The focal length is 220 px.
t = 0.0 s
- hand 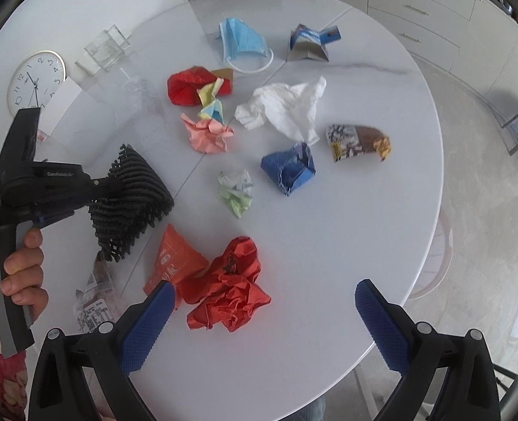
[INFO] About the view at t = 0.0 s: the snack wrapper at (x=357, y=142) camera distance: 16.8 centimeters.
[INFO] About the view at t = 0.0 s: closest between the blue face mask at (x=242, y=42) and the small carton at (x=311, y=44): The small carton.
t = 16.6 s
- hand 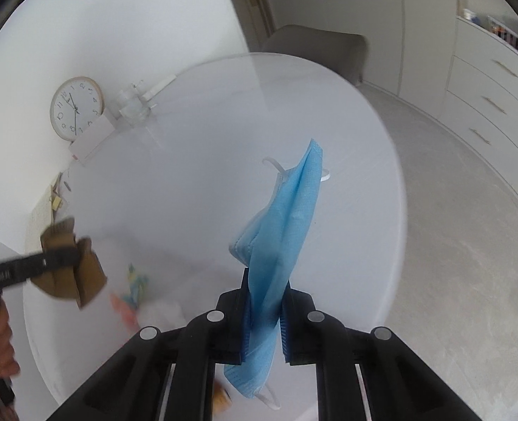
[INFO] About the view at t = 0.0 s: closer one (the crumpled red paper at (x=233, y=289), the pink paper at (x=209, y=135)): The crumpled red paper.
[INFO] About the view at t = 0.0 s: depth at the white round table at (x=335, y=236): 17.2 centimeters.
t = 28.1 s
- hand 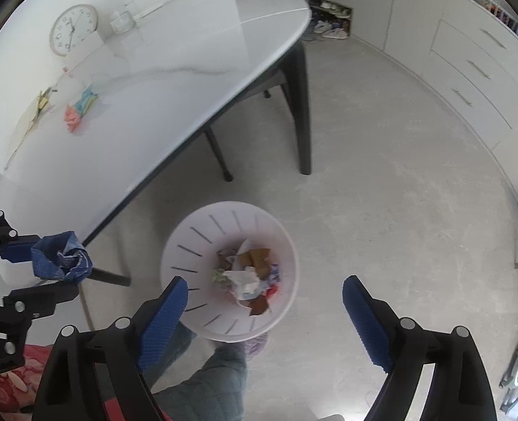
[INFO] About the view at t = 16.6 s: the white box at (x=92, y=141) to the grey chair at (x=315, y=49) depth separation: 10.9 centimeters.
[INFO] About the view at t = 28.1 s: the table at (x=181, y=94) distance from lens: 21.1 centimeters.
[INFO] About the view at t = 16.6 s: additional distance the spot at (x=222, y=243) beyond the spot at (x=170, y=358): 21.1 centimeters.
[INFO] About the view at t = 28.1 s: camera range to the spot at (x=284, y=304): 35.0 centimeters.
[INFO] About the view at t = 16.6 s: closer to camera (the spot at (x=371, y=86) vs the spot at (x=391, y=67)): The spot at (x=391, y=67).
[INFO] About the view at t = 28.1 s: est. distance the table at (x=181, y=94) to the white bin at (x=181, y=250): 30.2 centimeters.
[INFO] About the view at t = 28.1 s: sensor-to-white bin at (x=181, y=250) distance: 41.4 centimeters.
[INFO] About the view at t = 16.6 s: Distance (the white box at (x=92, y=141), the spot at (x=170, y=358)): 84.3 centimeters.
